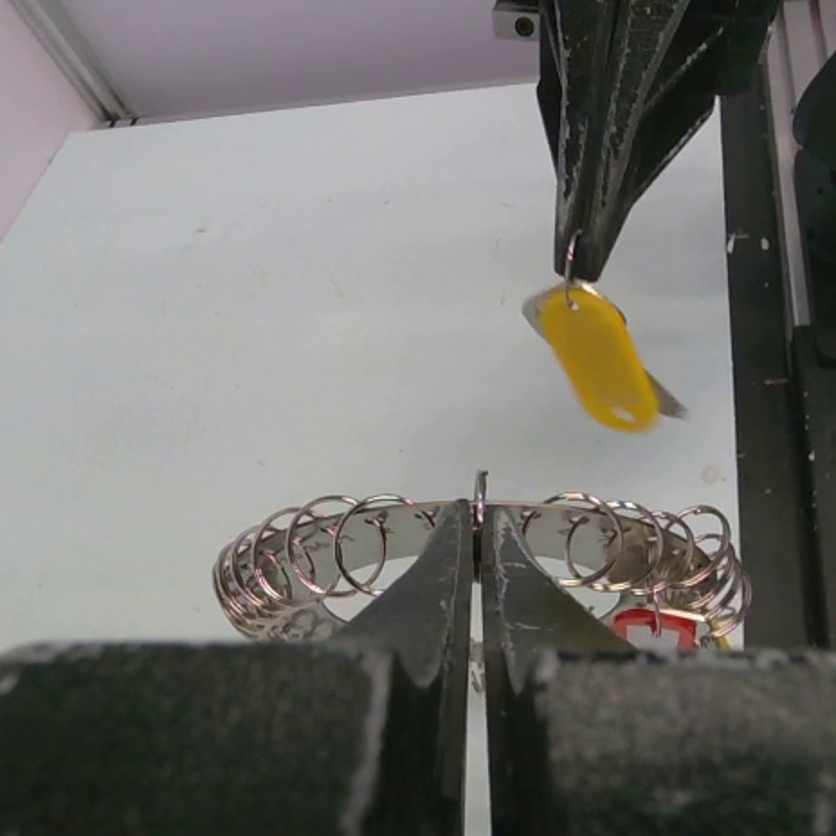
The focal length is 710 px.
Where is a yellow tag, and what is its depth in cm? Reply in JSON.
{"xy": [584, 328], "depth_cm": 16.5}
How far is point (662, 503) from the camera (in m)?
0.43
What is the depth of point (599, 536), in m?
0.16
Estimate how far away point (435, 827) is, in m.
0.06
